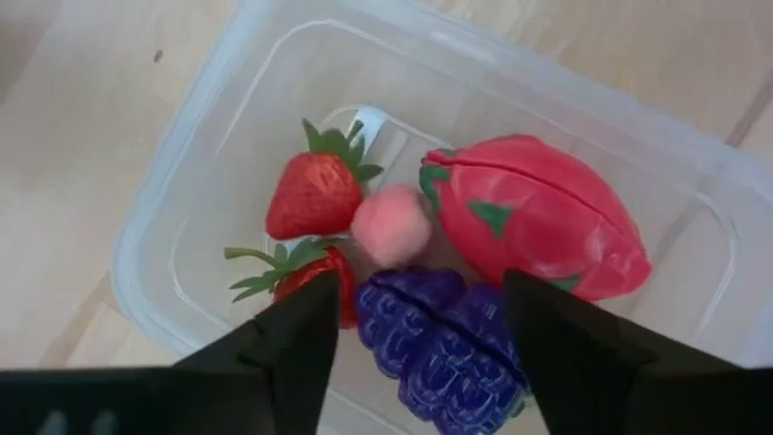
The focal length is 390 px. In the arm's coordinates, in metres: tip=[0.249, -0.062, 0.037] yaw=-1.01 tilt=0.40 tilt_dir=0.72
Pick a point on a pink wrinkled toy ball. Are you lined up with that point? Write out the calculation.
Pink wrinkled toy ball: at (390, 224)
Going straight down, the gripper lands at: (424, 282)
Gap right in the picture ≈ -0.011 m
Gap up in the picture ≈ 0.019 m
Picture right, in the arm's axes = (cos(yaw), sin(yaw)) = (cos(-1.01), sin(-1.01)) = (0.532, -0.847)
Picture up, in the arm's axes = (-sin(yaw), cos(yaw)) = (0.847, 0.532)
Move = gap right × picture right + gap up × picture up = -0.011 × (0.532, -0.847) + 0.019 × (0.847, 0.532) = (0.010, 0.019) m
Target = tip + move = (0.249, -0.062) + (0.010, 0.019) = (0.259, -0.043) m
Length of the move = √(0.010² + 0.019²) = 0.021 m
Lined up (within 0.02 m)? 0.021 ≥ 0.02, so no
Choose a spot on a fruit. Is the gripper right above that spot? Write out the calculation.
Fruit: at (533, 215)
Going straight down, the gripper lands at: (424, 282)
Gap right in the picture ≈ 0.029 m
Gap up in the picture ≈ 0.020 m
Picture right, in the arm's axes = (cos(yaw), sin(yaw)) = (cos(-1.01), sin(-1.01)) = (0.532, -0.847)
Picture up, in the arm's axes = (-sin(yaw), cos(yaw)) = (0.847, 0.532)
Move = gap right × picture right + gap up × picture up = 0.029 × (0.532, -0.847) + 0.020 × (0.847, 0.532) = (0.032, -0.014) m
Target = tip + move = (0.249, -0.062) + (0.032, -0.014) = (0.281, -0.076) m
Length of the move = √(0.032² + (-0.014)²) = 0.035 m
Lined up (within 0.02 m)? 0.035 ≥ 0.02, so no
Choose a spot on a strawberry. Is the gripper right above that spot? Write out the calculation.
Strawberry: at (318, 193)
Going straight down, the gripper lands at: (424, 282)
Gap right in the picture ≈ -0.036 m
Gap up in the picture ≈ 0.030 m
Picture right, in the arm's axes = (cos(yaw), sin(yaw)) = (cos(-1.01), sin(-1.01)) = (0.532, -0.847)
Picture up, in the arm's axes = (-sin(yaw), cos(yaw)) = (0.847, 0.532)
Move = gap right × picture right + gap up × picture up = -0.036 × (0.532, -0.847) + 0.030 × (0.847, 0.532) = (0.006, 0.046) m
Target = tip + move = (0.249, -0.062) + (0.006, 0.046) = (0.255, -0.016) m
Length of the move = √(0.006² + 0.046²) = 0.046 m
Lined up (within 0.02 m)? 0.046 ≥ 0.02, so no
